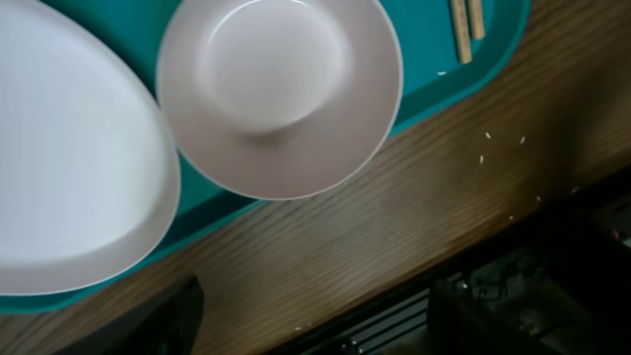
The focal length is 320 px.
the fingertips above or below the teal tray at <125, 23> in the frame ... below
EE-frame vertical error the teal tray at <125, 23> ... up 72 mm
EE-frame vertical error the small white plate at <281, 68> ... up 47 mm
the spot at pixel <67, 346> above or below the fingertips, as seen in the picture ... below
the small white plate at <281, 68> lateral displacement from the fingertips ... left 21 mm
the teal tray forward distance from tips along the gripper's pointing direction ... 116 mm
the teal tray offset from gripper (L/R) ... left 101 mm
